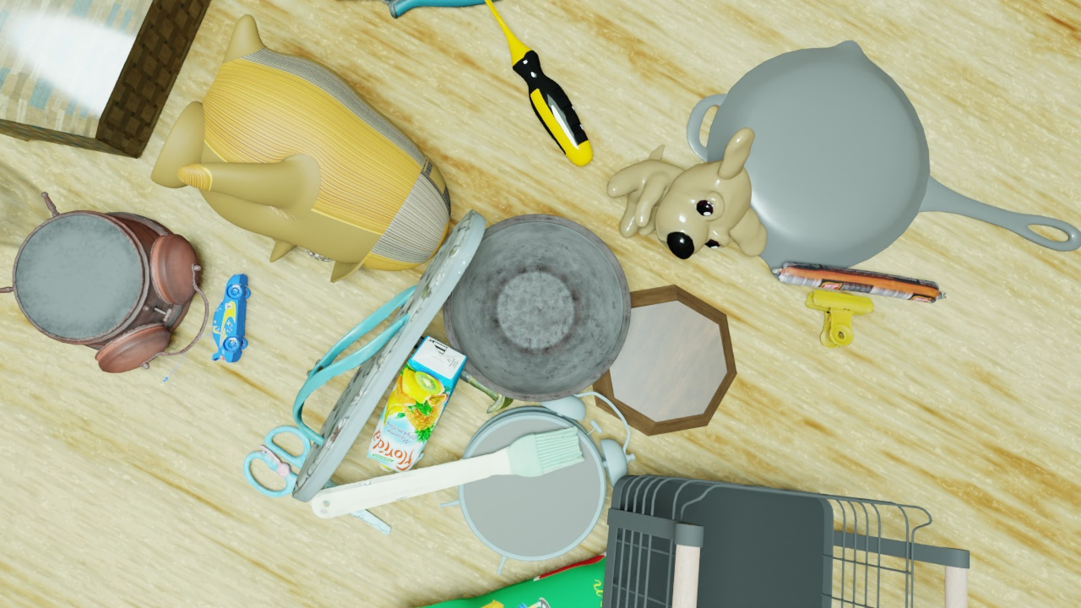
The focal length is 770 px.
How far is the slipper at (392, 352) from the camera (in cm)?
58.9
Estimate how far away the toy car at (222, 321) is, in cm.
63.8
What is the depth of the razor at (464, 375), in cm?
64.6
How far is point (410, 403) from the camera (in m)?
0.590
